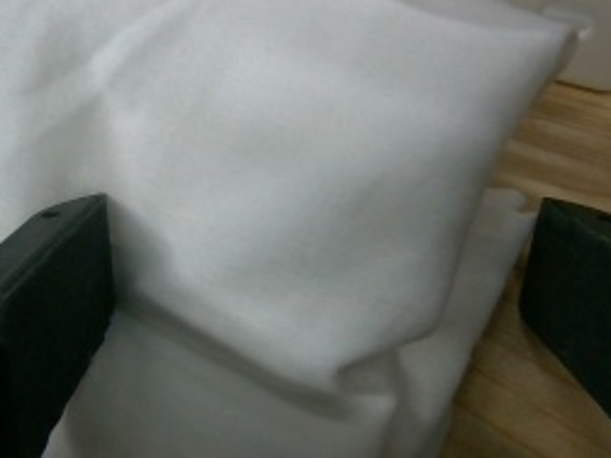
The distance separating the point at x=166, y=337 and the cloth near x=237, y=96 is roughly 5 cm.
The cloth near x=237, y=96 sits 10 cm from the camera.
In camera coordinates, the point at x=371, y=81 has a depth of 9 cm.
